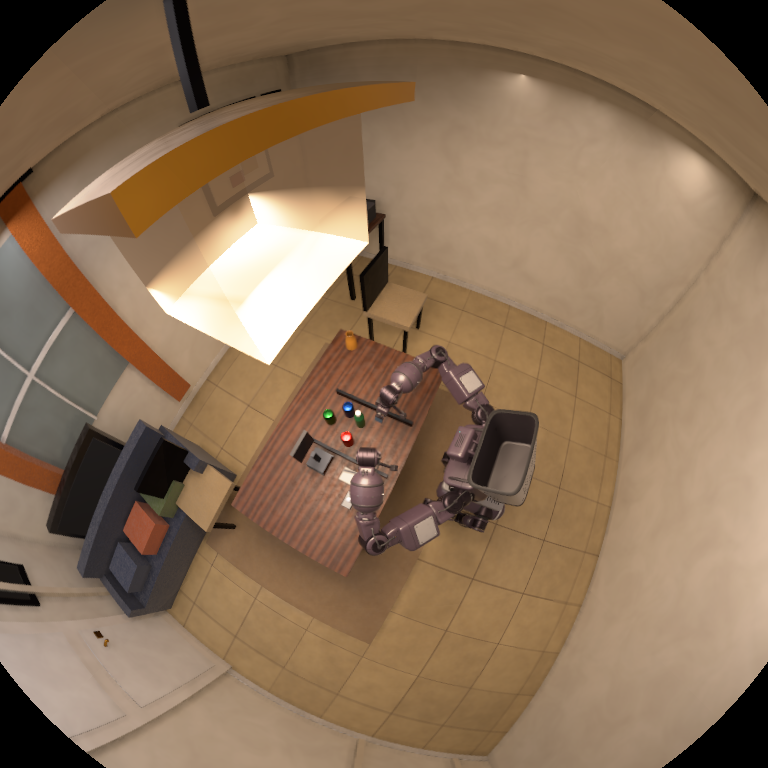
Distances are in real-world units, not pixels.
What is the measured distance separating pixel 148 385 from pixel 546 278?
4094mm

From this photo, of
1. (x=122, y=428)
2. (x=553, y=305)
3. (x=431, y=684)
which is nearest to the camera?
(x=431, y=684)

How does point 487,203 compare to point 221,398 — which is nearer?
point 487,203

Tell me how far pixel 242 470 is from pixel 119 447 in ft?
3.730

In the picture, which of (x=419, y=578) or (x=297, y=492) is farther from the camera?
(x=419, y=578)

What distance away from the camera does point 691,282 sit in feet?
4.861

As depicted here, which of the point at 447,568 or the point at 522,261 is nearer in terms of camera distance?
the point at 447,568

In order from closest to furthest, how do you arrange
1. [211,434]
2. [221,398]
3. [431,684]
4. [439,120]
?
[431,684] < [439,120] < [211,434] < [221,398]

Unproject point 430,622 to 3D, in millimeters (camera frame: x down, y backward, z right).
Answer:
(1878, -1680, 366)

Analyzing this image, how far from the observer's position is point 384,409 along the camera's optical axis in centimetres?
129.7

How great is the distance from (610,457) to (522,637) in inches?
76.20

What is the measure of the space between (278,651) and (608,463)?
3533 mm

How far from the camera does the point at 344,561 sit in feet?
4.314

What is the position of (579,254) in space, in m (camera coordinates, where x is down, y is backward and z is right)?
(-1.260, -2.127, 1.903)

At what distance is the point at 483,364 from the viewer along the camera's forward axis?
274.1 cm

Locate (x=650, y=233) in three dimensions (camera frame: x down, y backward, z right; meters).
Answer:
(-1.336, -1.484, 2.367)

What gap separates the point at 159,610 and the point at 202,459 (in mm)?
1678

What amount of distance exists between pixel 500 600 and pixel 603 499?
1381 millimetres

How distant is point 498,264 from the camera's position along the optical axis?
108.30 inches

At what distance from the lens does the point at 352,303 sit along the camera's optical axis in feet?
10.287

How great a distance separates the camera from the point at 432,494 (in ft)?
7.115

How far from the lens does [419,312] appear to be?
2.714m

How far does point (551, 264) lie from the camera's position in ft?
7.877
